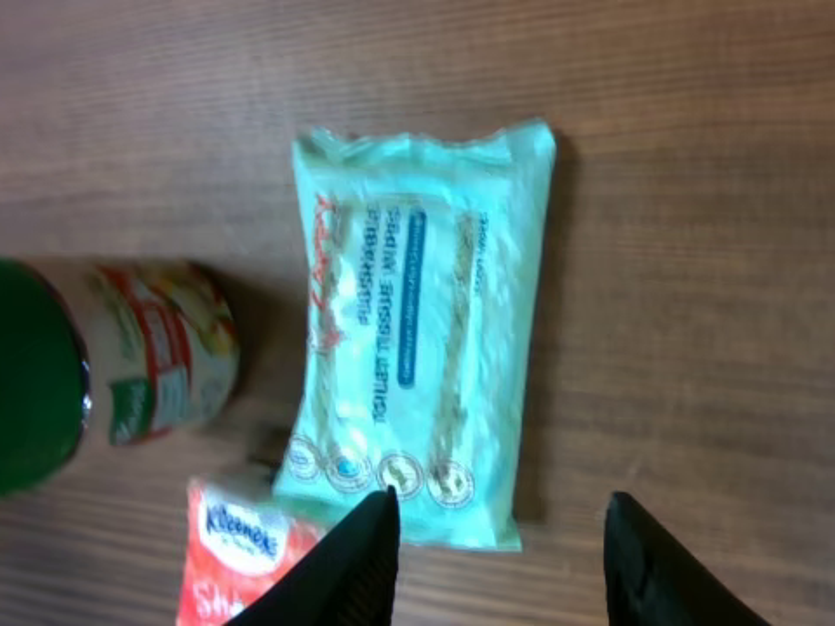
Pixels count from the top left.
(1) The ribbed green lid at (16, 381): lateral and vertical shift needed to align the TCP?
Solution: Needs 117 mm left and 0 mm up to point at the ribbed green lid at (16, 381).
(2) The packet at (423, 207): lateral and vertical shift needed to align the TCP?
Solution: Needs 21 mm left and 33 mm up to point at the packet at (423, 207).
(3) What's the approach-axis offset to the packet at (423, 207) from the fingertips?
Solution: Roughly 80 mm ahead of the tips.
